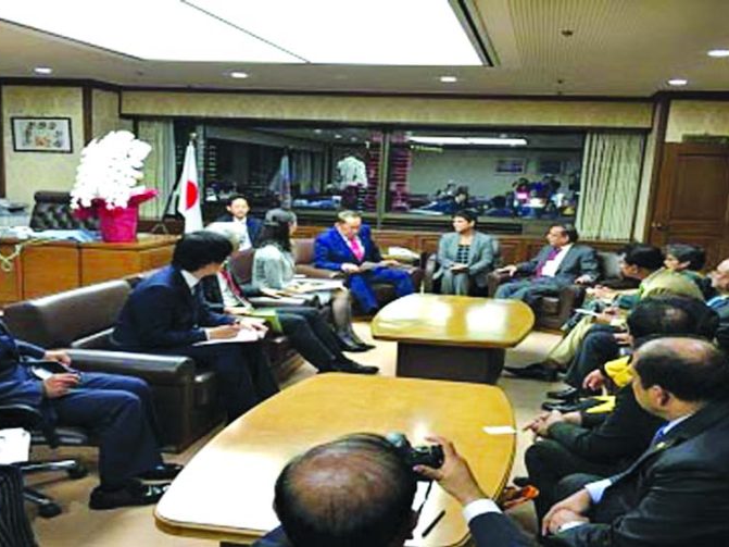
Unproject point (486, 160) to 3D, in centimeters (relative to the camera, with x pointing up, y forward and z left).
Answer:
(142, 777, -153)

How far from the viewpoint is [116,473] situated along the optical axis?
2426 millimetres

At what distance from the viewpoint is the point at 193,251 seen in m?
2.92

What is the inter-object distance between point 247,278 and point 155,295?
183 centimetres

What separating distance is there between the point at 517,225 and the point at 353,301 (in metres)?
2.85

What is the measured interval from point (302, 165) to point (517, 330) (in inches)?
213

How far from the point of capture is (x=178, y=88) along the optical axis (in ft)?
25.2

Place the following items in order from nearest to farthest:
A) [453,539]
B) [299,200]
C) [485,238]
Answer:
[453,539] < [485,238] < [299,200]

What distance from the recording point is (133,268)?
483 cm

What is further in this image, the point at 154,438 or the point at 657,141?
the point at 657,141

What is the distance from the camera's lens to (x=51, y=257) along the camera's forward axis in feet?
16.3

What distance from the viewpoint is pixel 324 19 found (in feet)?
13.7

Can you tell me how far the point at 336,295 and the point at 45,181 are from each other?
4.95m

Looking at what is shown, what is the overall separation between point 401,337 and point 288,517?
255 centimetres

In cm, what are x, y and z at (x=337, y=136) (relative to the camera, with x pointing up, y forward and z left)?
(175, 803, 34)

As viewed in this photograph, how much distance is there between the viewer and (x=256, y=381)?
3.29 metres

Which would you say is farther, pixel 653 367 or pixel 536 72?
pixel 536 72

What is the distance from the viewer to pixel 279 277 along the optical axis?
14.3ft

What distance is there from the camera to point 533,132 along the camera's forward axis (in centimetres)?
730

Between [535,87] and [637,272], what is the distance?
3119 millimetres

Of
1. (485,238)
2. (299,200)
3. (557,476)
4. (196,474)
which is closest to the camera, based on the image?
(196,474)

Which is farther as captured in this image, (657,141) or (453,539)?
(657,141)

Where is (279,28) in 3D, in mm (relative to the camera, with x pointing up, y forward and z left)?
(1704, 4394, 587)
